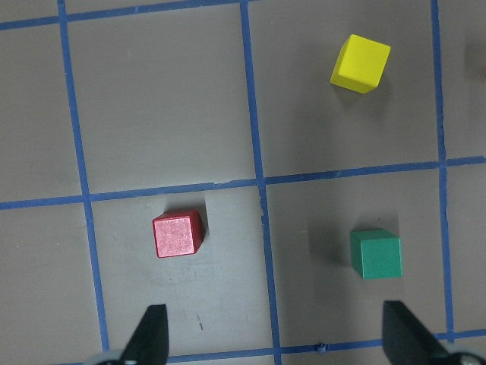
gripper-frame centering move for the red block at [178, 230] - Left by 3.9 inches, then down by 1.2 inches.
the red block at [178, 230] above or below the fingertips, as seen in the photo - Above.
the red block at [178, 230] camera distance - 17.3 inches.
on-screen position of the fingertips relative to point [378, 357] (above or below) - Above.
